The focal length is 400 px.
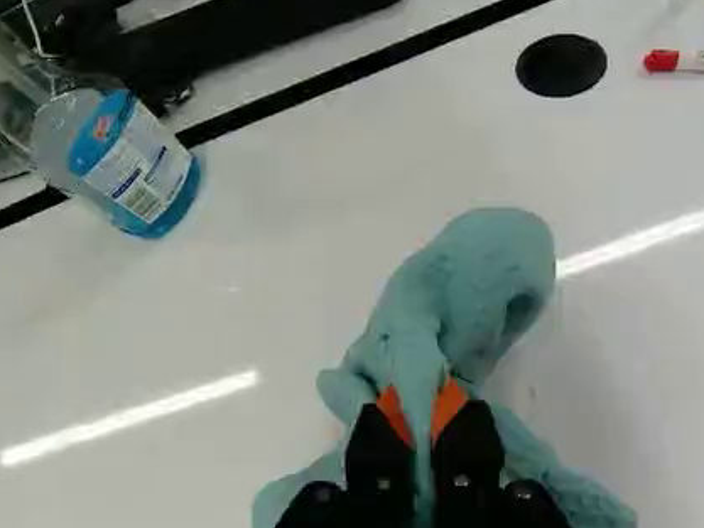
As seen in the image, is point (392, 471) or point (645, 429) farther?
point (645, 429)

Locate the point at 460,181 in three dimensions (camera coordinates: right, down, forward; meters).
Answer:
(0.106, -0.080, 0.394)

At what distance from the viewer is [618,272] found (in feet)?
0.99

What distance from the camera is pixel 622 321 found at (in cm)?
28.3

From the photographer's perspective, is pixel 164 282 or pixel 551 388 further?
pixel 164 282

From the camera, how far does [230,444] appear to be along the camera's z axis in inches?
13.42

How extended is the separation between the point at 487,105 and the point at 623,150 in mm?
144

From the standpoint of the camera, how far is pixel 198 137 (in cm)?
54.9

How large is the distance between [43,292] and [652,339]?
607 mm

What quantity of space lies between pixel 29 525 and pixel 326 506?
16.02 inches

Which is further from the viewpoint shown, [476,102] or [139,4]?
[139,4]

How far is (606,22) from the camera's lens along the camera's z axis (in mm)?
428

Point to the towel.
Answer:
(468, 280)

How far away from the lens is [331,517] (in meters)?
0.11

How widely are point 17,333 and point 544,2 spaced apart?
0.69 meters

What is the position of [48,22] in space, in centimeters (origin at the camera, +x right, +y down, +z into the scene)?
(-41.6, -33.0, 67.1)

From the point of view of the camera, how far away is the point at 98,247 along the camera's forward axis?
504mm

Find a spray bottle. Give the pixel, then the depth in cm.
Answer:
(135, 161), 43.0 cm

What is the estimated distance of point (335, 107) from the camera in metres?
0.49
